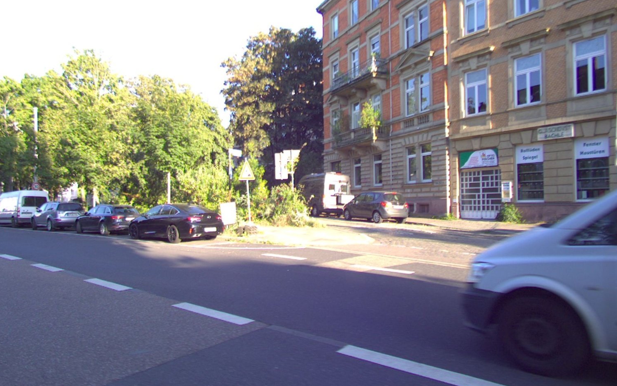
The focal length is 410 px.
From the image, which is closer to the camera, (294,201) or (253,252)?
(253,252)

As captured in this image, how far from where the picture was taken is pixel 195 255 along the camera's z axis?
9.88 meters

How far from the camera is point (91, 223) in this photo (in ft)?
63.5

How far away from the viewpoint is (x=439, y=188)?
2192cm

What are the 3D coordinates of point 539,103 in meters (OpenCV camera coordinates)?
(9.90, -3.70, 18.35)

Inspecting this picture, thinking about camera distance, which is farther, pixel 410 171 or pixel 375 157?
pixel 375 157

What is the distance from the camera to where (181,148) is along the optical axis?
19.2m

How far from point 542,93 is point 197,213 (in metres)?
18.6

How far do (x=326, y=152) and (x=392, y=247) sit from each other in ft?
71.2

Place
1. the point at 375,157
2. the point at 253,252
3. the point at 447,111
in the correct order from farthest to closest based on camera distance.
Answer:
the point at 375,157 → the point at 447,111 → the point at 253,252

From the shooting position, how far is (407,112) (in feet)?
80.2

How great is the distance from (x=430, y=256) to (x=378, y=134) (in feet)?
53.7

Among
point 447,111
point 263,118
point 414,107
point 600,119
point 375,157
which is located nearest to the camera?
point 600,119

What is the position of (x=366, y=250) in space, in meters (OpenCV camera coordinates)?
(1.52, 1.49, 10.99)

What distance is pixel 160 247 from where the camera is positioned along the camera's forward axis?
11457 mm

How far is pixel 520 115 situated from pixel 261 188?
523 inches

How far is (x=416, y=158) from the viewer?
25247mm

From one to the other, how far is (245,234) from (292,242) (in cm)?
296

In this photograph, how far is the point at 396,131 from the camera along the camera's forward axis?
81.3 feet

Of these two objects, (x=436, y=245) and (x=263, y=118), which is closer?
(x=436, y=245)

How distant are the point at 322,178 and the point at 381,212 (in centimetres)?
603

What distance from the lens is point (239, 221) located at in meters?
16.8

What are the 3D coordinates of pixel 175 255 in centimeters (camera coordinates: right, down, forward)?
(-324, 149, 981)
